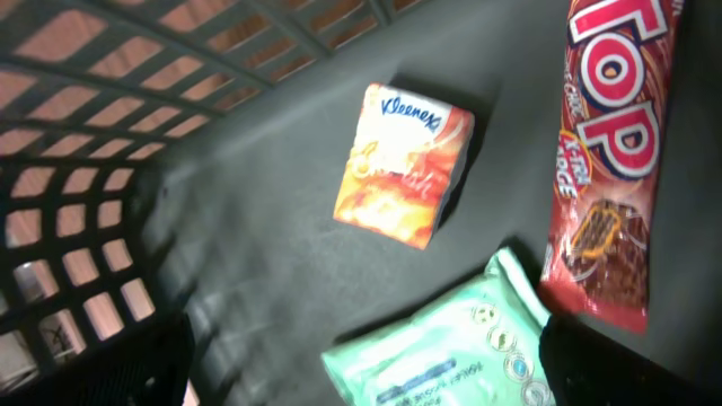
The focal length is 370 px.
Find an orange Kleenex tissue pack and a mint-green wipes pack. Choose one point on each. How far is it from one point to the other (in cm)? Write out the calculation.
Orange Kleenex tissue pack: at (402, 166), depth ≈ 17.4 cm
Mint-green wipes pack: at (452, 355), depth ≈ 18.7 cm
Offset across the image ≈ 10.0 cm
Depth offset = 18.7 - 17.4 = 1.3 cm
Distance = √(offset across the image² + depth offset²) = √(10.0² + 1.3²) = 10.1 cm
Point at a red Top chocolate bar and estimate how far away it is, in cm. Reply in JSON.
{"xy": [605, 158], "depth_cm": 16.9}
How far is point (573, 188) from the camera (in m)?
0.18
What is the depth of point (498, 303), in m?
0.18
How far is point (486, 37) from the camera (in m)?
0.18
